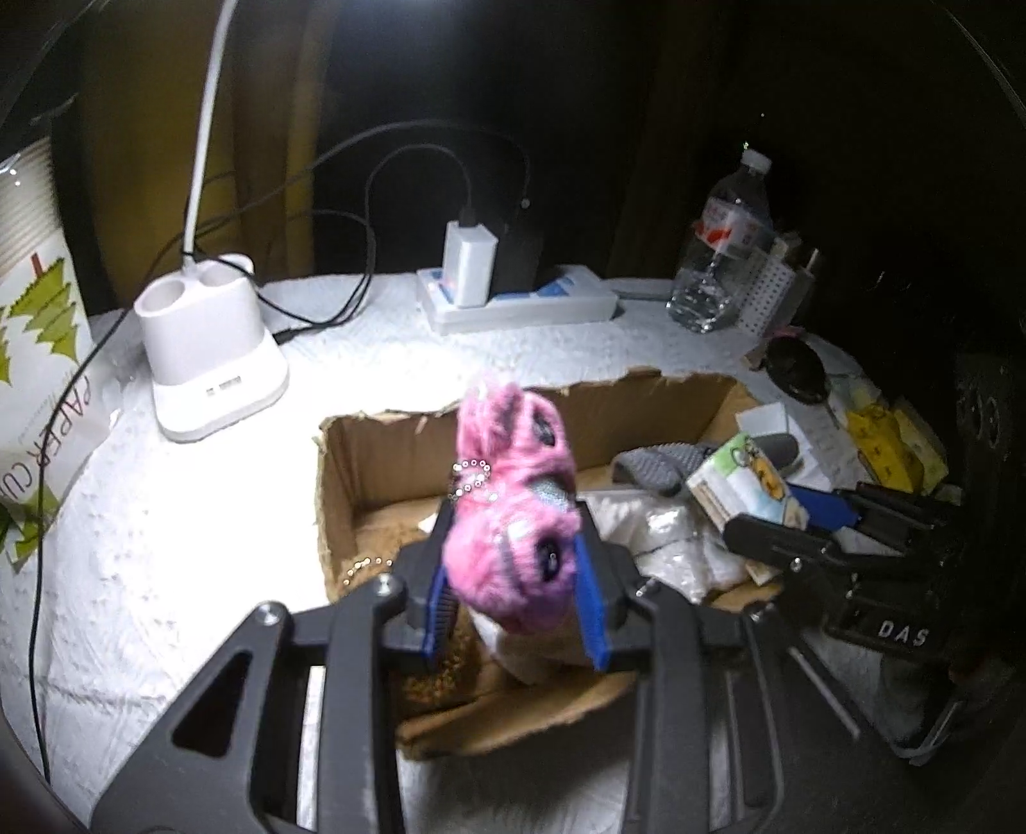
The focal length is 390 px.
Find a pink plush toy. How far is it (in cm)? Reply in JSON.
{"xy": [507, 554], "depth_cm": 8.4}
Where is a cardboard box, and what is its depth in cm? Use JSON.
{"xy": [383, 470], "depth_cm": 17.5}
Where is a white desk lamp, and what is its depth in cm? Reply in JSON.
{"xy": [218, 366], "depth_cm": 21.6}
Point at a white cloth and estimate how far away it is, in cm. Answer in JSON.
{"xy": [204, 560], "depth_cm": 14.6}
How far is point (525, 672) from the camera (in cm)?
14.3
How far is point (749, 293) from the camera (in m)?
0.43
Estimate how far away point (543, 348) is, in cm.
32.6
